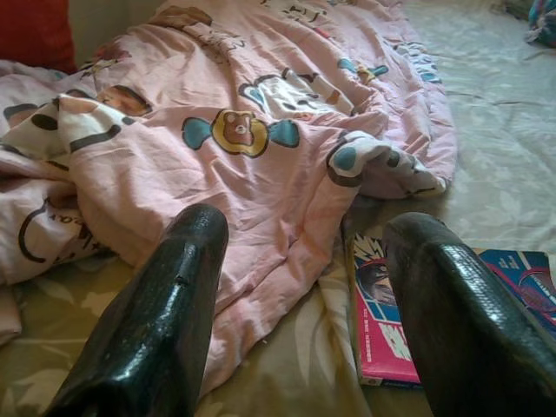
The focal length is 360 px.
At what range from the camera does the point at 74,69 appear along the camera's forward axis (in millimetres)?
756

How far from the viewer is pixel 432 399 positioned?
77mm

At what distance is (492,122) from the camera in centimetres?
64.1

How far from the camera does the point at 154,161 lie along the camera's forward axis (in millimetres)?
360

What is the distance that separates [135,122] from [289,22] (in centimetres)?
62.5

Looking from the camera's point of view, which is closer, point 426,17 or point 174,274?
point 174,274

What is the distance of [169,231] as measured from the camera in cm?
8.6

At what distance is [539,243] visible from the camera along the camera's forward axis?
432 mm

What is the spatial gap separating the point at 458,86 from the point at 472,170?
30.3 cm

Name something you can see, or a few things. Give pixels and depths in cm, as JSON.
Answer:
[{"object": "comic book", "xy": [381, 321], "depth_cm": 32.8}]

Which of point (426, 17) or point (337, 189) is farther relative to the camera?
point (426, 17)

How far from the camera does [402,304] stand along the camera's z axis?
0.300 feet

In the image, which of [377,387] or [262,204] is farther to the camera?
[262,204]

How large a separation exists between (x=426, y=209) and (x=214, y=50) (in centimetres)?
52.3

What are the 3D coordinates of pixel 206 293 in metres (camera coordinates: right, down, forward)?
(-0.016, 0.018, 0.078)

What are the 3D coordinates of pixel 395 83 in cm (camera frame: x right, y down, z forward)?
(22.4, -25.1, 68.4)

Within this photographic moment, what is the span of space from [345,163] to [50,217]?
0.28m

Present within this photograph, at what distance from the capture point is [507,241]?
0.43 meters
